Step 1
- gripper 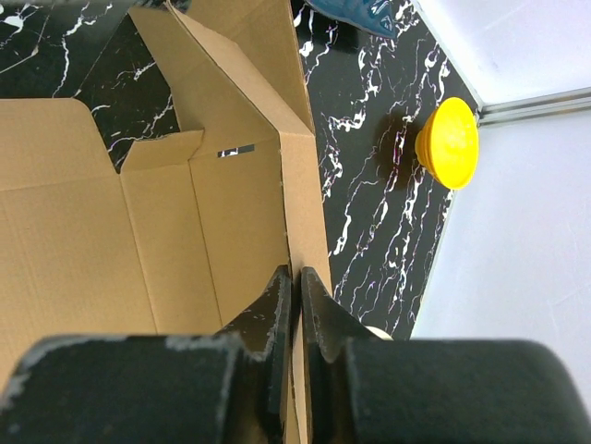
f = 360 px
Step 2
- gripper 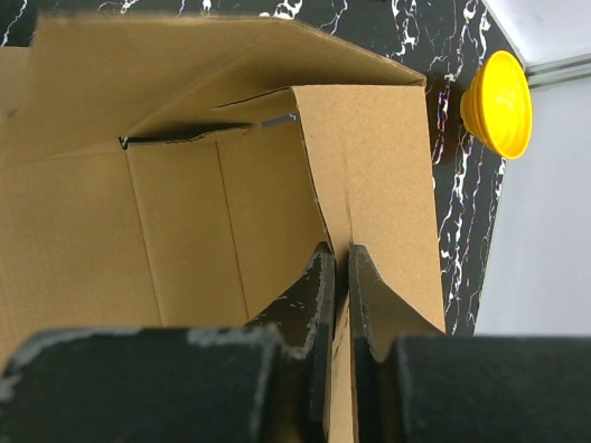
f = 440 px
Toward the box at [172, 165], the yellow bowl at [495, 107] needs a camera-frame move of 29.4 cm to the left, 8.8 cm down and 24.9 cm back.
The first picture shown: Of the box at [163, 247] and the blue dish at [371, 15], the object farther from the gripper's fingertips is the blue dish.
